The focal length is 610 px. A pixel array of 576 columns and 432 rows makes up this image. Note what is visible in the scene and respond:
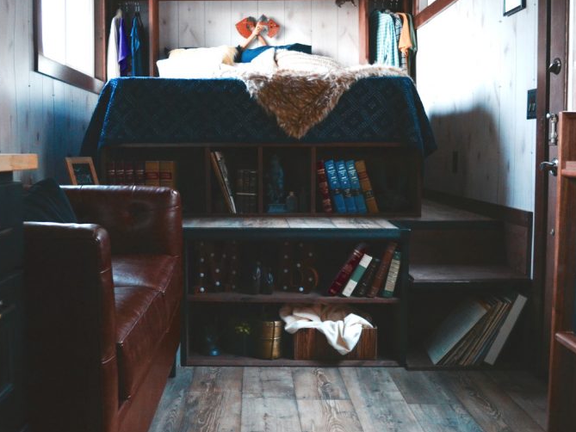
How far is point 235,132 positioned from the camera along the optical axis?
3098mm

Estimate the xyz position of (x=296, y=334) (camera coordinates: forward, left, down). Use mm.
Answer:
(2774, -35, 535)

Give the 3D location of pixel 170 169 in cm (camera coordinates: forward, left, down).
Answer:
(327, 65, -26)

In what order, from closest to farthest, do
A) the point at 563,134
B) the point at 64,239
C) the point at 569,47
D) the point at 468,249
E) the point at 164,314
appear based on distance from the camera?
the point at 64,239 < the point at 563,134 < the point at 164,314 < the point at 569,47 < the point at 468,249

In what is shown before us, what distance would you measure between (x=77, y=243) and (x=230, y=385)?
4.55 ft

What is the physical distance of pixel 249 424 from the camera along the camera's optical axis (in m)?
2.12

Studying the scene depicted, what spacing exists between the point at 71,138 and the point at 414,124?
6.51 ft

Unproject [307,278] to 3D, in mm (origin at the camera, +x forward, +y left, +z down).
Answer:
(2861, -89, 291)

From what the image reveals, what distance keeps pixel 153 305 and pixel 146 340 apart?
16 cm

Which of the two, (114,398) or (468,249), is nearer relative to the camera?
(114,398)

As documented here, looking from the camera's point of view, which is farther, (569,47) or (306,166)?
(306,166)

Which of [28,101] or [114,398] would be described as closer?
[114,398]

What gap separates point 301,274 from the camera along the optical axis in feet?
9.47

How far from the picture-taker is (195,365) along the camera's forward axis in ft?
8.89

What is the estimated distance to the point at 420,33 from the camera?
4749 mm

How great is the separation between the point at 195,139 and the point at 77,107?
1.07 meters

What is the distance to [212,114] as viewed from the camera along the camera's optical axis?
3086mm

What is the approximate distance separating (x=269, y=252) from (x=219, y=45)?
8.96 feet

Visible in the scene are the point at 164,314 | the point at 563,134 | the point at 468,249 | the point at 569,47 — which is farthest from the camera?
the point at 468,249

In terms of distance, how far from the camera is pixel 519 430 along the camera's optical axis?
2160mm

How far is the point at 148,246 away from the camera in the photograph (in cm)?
241

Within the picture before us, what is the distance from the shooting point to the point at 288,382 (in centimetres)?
254

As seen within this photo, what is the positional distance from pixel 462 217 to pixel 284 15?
2773 mm
